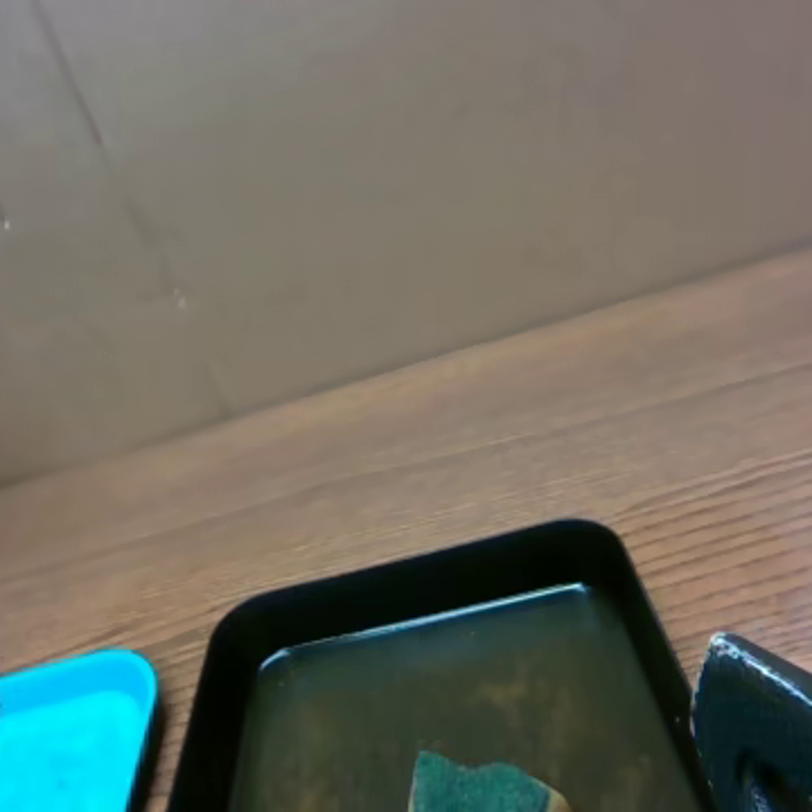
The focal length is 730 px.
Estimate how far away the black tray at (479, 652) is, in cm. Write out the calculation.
Physical span ~ 19.2 cm
Edge pixels: (203, 667), (677, 665)
Span in pixels = sqrt((677 - 203)**2 + (667 - 665)**2) = 474 px
Depth = focal length * physical span / span in pixels = 730 * 19.2 / 474 = 29.6 cm
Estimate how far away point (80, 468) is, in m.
0.68
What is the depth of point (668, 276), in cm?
59.8
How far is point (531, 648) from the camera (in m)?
0.32
